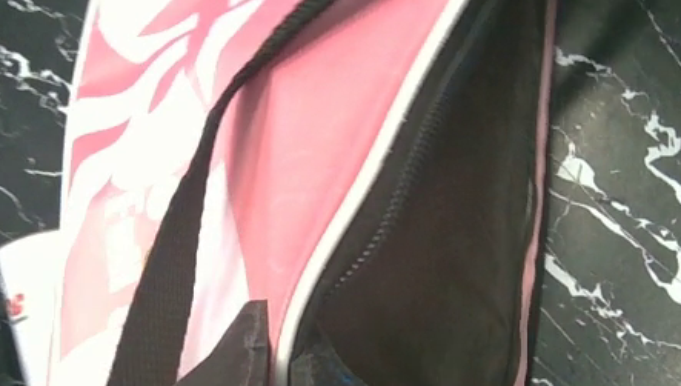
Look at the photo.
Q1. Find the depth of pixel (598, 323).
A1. Roughly 13.7 inches.

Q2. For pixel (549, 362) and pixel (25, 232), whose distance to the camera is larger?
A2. Pixel (25, 232) is further.

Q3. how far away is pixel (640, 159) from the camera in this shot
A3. It's roughly 13.7 inches from the lens.

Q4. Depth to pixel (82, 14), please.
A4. Roughly 18.0 inches.

